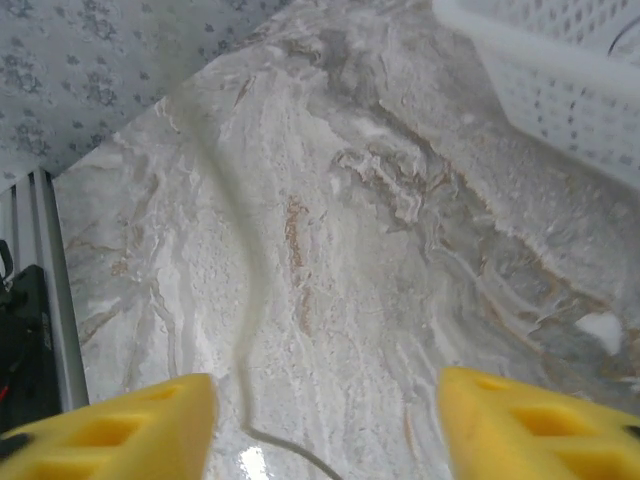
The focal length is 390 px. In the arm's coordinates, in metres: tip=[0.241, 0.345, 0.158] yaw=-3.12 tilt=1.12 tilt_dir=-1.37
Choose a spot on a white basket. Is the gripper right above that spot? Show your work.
White basket: pixel (561, 59)
Where the gripper would land: (419, 463)
Gap right in the image ≈ 0.099 m
Gap up in the image ≈ 0.130 m
Image right, in the arm's axes = (cos(yaw), sin(yaw)) = (cos(-3.12), sin(-3.12)) = (-1.000, -0.022)
Image up, in the arm's axes = (-sin(yaw), cos(yaw)) = (0.022, -1.000)
Move = gap right × image right + gap up × image up = 0.099 × (-1.000, -0.022) + 0.130 × (0.022, -1.000) = (-0.096, -0.132) m
Target = tip + move = (0.241, 0.345) + (-0.096, -0.132) = (0.145, 0.213) m
Length of the move = √((-0.096)² + (-0.132)²) = 0.163 m
Lined up (within 0.02 m)? 0.163 ≥ 0.02, so no
